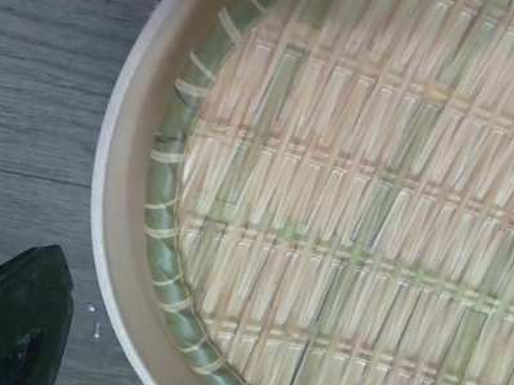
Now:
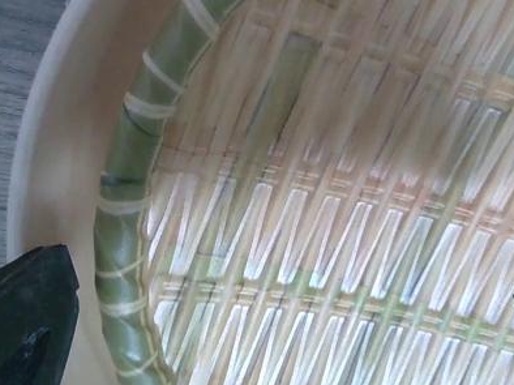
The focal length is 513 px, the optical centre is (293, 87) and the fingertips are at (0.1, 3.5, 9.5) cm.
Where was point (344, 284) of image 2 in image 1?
[321, 233]
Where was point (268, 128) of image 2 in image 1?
[270, 111]
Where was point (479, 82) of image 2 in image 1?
[421, 85]
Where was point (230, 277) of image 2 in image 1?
[238, 220]
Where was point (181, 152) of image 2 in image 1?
[210, 123]
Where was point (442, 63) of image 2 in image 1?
[394, 70]
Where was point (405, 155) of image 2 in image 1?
[367, 137]
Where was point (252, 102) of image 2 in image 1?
[260, 91]
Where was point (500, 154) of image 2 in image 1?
[437, 140]
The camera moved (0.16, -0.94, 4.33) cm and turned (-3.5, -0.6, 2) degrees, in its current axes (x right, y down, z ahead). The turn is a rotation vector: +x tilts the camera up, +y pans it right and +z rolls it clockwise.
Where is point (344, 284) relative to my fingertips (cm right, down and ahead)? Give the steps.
In image 1: (321, 233)
Lens distortion: small
Without the rotation = (321, 233) rotated by (3.5, 0.6, -2) degrees = (330, 199)
Shift in y = 199 − 284 = -85 px
Pixels from centre = 199 − 87 = 112 px
Depth = (focal length × move down − pixels from centre × move ahead) ÷ shift = (513 × (-0.94) − 112 × 4.33) ÷ (-85) = (-482.22 − 484.96) ÷ (-85) = -967.18 ÷ (-85) = 11.4 cm
Right of the camera = (x − centre x) × depth ÷ focal length = (344 − 293) × 11.4 ÷ 513 = 1.1 cm
Down from the camera = (y − centre y) × depth ÷ focal length = (284 − 87) × 11.4 ÷ 513 = 4.4 cm
From the fingertips = (right, down, depth) − fingertips = (1.1, 4.4, 11.4) − (0.1, 3.5, 9.5) = (1.0, 0.9, 1.9) cm
Between the fingers? maybe
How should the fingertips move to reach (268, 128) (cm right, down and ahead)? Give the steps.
In image 1: (270, 111)
Lens distortion: small
Without the rotation = (270, 111) rotated by (3.5, 0.6, -2) degrees = (276, 80)
Shift in y = 80 − 128 = -48 px
Pixels from centre = 80 − 87 = -7 px
Depth = (focal length × move down − pixels from centre × move ahead) ÷ shift = (513 × (-0.94) − (-7) × 4.33) ÷ (-48) = (-482.22 − (-30.31)) ÷ (-48) = -451.91 ÷ (-48) = 9.4 cm
Right of the camera = (x − centre x) × depth ÷ focal length = (268 − 293) × 9.4 ÷ 513 = -0.5 cm
Down from the camera = (y − centre y) × depth ÷ focal length = (128 − 87) × 9.4 ÷ 513 = 0.8 cm
From the fingertips = (right, down, depth) − fingertips = (-0.5, 0.8, 9.4) − (0.1, 3.5, 9.5) = (-0.6, -2.7, -0.1) cm
Between the fingers? no
